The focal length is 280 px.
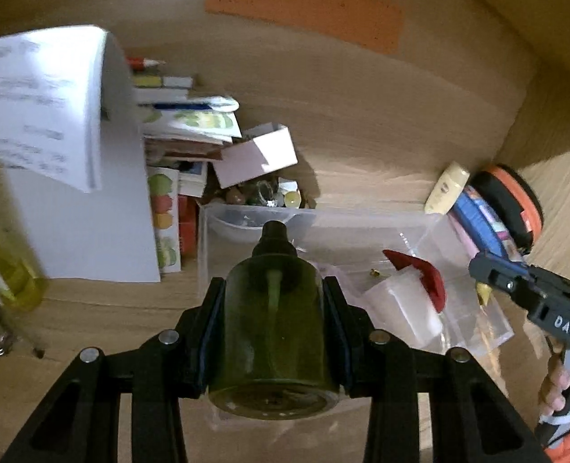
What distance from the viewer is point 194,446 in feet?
0.468

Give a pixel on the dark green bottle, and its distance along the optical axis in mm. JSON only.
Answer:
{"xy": [278, 319], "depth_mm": 81}

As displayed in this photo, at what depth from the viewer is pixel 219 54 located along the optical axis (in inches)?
8.44

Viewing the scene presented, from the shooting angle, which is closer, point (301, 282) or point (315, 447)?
point (301, 282)

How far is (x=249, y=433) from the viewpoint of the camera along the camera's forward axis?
6.33 inches

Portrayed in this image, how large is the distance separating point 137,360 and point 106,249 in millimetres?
165

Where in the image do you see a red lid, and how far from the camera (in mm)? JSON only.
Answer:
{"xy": [432, 281], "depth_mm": 209}

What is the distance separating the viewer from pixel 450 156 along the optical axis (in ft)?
1.243

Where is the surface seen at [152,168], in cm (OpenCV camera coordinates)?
(-9.2, -4.3, 17.3)

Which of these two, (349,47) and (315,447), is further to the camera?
(349,47)

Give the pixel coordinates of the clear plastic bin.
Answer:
(366,229)

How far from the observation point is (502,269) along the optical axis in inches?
6.13

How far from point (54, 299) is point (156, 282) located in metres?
0.105

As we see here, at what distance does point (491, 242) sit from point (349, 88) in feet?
0.961

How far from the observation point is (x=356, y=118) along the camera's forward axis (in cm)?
30.0

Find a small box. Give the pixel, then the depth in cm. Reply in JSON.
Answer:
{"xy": [262, 153], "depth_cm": 22.8}

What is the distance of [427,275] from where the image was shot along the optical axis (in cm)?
21.1

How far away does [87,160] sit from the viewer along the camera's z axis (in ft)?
0.286

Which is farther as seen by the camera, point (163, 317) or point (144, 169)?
point (163, 317)

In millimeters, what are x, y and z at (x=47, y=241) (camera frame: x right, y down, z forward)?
(-196, 12, 166)

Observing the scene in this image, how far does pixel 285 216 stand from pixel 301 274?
0.457 feet
